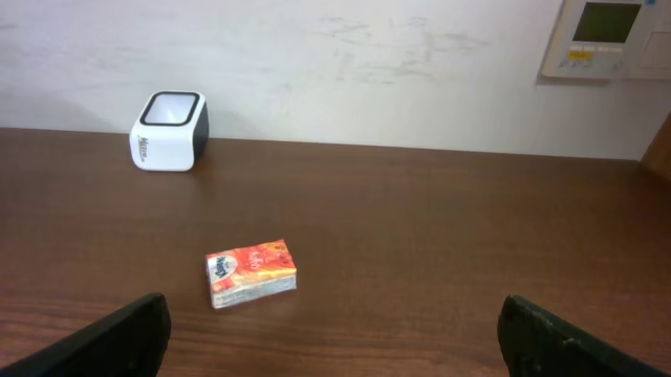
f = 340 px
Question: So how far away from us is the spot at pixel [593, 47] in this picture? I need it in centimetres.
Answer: Depth: 55.2cm.

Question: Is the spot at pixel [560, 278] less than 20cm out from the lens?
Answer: nope

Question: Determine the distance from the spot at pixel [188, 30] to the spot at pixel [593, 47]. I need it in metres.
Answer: roughly 0.662m

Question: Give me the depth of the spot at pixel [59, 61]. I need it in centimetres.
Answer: That's 57.1cm.

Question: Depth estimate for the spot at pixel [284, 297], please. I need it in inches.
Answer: Depth: 12.2in.

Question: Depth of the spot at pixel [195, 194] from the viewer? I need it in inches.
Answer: I'd estimate 18.0in.

